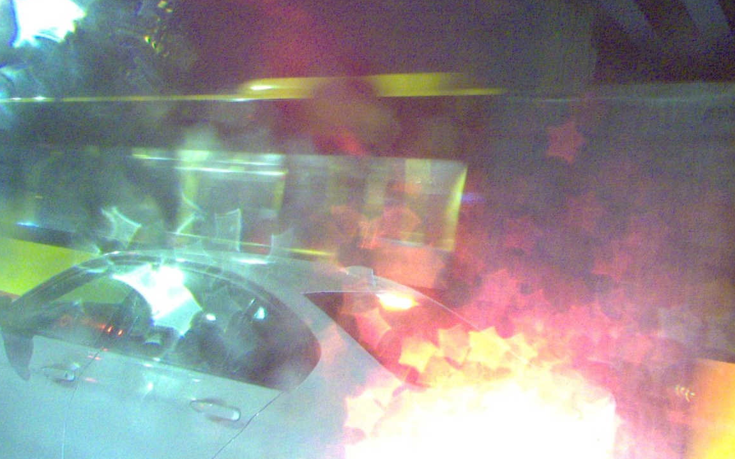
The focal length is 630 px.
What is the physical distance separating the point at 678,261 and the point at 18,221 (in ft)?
24.8

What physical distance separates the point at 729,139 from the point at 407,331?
2.53m

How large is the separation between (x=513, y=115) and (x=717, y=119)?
1317 millimetres

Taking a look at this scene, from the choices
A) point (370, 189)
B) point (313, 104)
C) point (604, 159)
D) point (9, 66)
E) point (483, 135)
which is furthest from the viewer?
point (9, 66)

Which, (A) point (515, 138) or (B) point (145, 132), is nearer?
(A) point (515, 138)

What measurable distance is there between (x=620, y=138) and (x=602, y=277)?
91cm

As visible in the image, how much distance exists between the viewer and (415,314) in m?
2.89

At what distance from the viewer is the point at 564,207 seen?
14.6 feet

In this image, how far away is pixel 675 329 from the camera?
3.96 metres

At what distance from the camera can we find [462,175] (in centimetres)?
699

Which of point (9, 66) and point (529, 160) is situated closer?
point (529, 160)

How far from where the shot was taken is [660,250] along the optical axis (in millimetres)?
4051

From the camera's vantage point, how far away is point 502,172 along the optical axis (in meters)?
4.58

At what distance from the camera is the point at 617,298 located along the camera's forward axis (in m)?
4.13

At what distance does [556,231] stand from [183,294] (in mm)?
2710

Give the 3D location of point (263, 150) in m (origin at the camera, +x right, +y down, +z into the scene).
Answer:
(-0.96, -0.70, 5.87)

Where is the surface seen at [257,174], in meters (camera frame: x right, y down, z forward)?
(-1.36, -0.65, 7.91)

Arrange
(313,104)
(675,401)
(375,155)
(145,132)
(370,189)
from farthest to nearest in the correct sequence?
(370,189)
(145,132)
(313,104)
(375,155)
(675,401)

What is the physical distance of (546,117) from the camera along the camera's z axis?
4544 millimetres

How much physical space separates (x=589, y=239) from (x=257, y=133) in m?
3.12

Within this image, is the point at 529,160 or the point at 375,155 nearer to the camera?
the point at 529,160

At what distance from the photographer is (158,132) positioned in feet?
21.9

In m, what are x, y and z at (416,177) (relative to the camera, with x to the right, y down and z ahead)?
(0.57, -0.58, 7.32)
